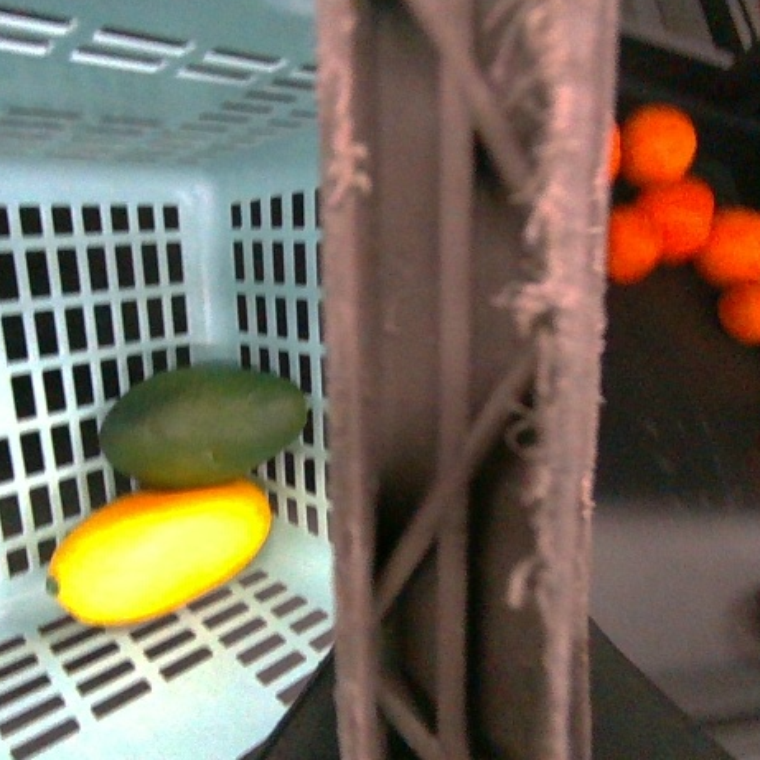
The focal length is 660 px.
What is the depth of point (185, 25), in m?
0.160
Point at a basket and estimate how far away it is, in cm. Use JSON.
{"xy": [76, 203], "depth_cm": 30.3}
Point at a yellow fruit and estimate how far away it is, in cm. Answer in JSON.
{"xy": [154, 549], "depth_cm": 28.5}
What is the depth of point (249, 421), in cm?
29.7
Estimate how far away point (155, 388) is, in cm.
29.8
